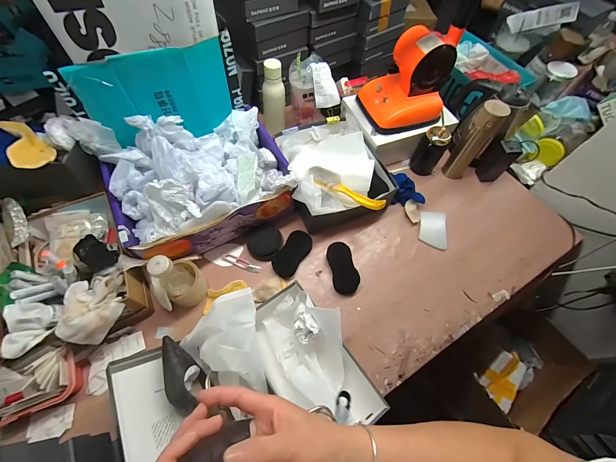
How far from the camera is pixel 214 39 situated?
0.588 metres

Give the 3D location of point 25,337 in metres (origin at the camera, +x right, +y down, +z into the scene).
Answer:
(-0.502, 0.189, 0.487)

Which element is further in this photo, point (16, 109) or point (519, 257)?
point (16, 109)

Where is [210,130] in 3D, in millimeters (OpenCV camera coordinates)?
(-258, -264, 722)

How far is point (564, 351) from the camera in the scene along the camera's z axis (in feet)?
3.238

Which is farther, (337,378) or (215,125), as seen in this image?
(215,125)

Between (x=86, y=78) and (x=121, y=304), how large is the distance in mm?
450

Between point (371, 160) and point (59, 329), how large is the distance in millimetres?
789

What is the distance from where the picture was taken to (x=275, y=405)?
277mm

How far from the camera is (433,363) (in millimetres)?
1076

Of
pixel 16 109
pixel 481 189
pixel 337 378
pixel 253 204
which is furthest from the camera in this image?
pixel 16 109

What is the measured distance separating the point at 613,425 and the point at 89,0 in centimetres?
144.4

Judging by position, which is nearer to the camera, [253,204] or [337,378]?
[337,378]

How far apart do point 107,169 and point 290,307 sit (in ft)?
1.768

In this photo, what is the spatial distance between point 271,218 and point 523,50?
104.7cm

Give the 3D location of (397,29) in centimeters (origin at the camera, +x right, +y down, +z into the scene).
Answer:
(30.3, -68.3, 92.8)

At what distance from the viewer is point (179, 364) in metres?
0.512

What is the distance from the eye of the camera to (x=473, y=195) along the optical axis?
87.3 centimetres

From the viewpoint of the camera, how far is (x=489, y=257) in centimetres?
74.5

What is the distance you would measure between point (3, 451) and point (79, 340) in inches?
9.43

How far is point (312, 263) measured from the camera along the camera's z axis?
0.718m

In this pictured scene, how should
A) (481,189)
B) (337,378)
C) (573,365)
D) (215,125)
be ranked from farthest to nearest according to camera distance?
(573,365) → (481,189) → (215,125) → (337,378)

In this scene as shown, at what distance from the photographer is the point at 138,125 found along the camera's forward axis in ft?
1.983
